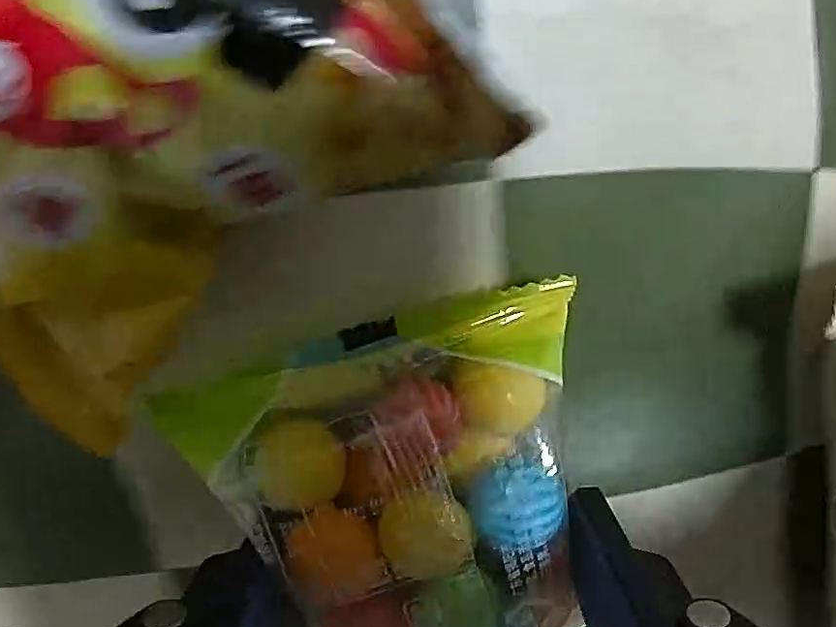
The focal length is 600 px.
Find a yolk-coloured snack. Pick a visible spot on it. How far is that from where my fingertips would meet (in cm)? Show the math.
Where the fingertips would meet: at (427, 488), depth: about 13.1 cm
Yolk-coloured snack: at (301, 462), depth: about 10.4 cm
Forward = object depth - fingertip depth = 10.4 - 13.1 = -2.7 cm
Right of the fingertips: about -2.3 cm
Down from the fingertips: about -1.1 cm
Distance = sqrt(forward^2 + right^2 + down^2) = sqrt((-2.7)^2 + (-2.3)^2 + (-1.1)^2) = 3.7 cm
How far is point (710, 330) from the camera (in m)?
0.123
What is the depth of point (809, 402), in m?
0.133
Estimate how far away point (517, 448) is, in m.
0.106
